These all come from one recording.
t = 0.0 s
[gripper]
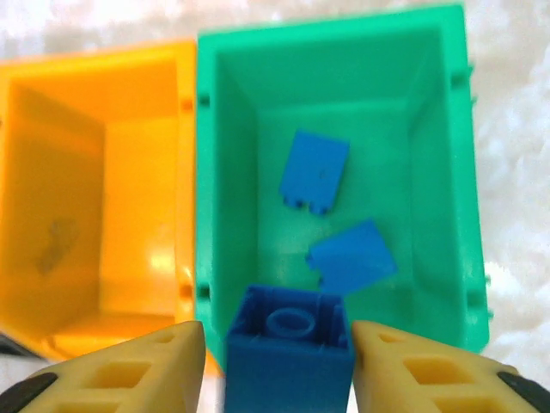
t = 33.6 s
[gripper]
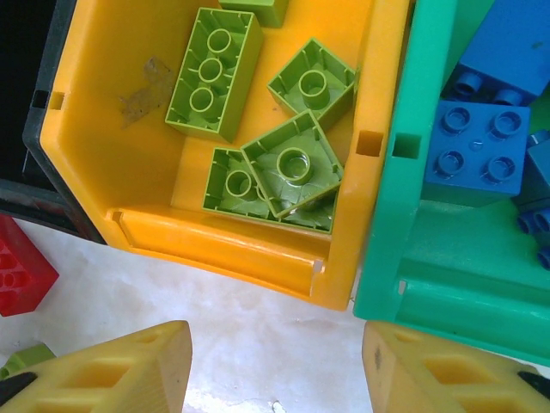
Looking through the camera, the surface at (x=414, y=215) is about 89 millimetres away.
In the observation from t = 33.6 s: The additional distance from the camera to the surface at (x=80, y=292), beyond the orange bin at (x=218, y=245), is 70 millimetres.
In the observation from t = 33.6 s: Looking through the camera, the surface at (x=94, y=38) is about 127 millimetres away.
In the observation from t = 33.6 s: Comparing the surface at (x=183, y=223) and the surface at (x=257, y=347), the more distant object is the surface at (x=257, y=347).
